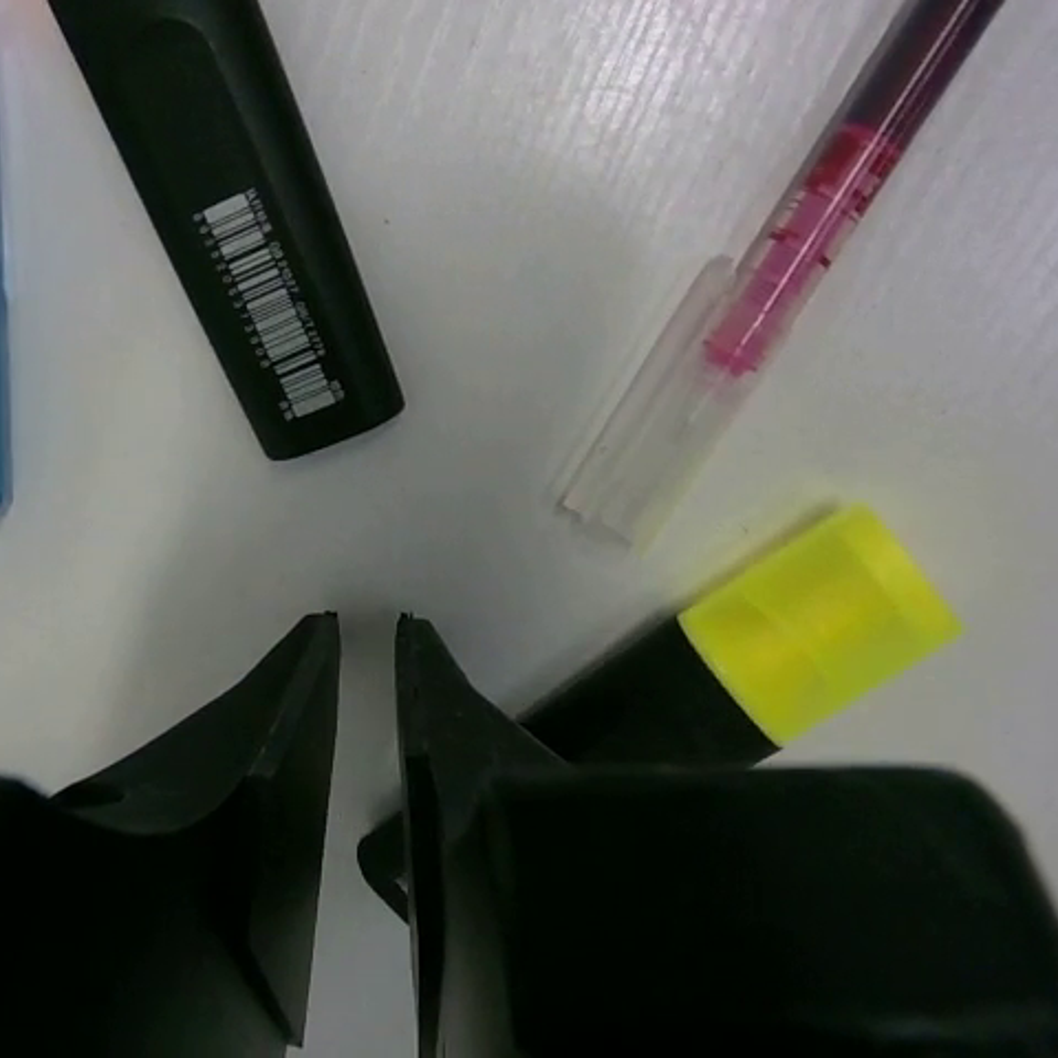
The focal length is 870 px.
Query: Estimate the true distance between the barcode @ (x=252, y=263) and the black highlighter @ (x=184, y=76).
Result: Close to 1 inch.
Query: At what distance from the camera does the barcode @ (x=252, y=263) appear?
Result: The camera is 5 inches from the barcode @ (x=252, y=263).
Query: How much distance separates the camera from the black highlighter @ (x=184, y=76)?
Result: Somewhere near 4 inches.
